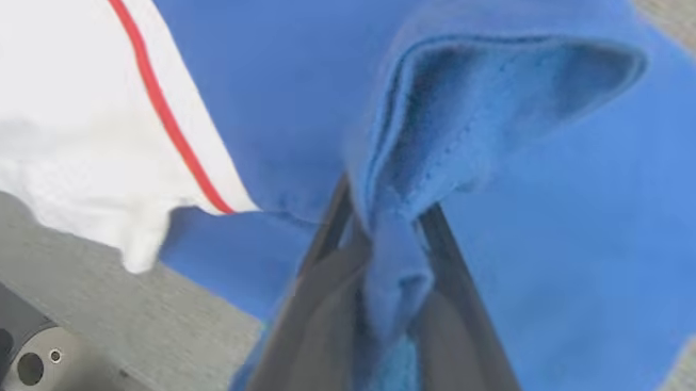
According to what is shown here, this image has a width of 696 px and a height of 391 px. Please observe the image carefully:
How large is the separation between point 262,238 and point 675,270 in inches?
5.74

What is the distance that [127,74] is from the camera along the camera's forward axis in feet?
0.616

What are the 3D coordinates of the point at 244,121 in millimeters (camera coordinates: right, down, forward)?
(-37, -27, 188)

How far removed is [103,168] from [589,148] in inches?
6.79

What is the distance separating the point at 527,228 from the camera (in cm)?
18.0

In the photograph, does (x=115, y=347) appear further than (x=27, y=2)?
Yes

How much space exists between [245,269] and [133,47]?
0.300ft

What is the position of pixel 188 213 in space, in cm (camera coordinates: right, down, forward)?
(-6.0, 0.6, 20.4)

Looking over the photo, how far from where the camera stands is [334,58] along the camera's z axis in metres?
0.184

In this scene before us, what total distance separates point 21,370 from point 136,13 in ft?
1.358

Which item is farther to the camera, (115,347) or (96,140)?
(115,347)

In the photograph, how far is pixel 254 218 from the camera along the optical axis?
0.199 metres

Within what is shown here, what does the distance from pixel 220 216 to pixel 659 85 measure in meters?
0.162

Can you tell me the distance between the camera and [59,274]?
0.230 m

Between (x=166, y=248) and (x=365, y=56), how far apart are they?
0.106 metres

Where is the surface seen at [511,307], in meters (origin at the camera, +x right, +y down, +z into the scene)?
(0.056, 0.038, 0.184)

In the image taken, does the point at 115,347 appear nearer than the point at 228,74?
No

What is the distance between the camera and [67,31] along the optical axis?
0.187 meters

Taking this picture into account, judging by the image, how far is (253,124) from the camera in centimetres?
18.8

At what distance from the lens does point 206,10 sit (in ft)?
0.607

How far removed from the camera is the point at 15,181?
21.1 cm

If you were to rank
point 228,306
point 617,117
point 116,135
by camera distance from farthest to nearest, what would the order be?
point 228,306, point 116,135, point 617,117

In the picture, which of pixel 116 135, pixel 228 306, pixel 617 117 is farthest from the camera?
pixel 228 306
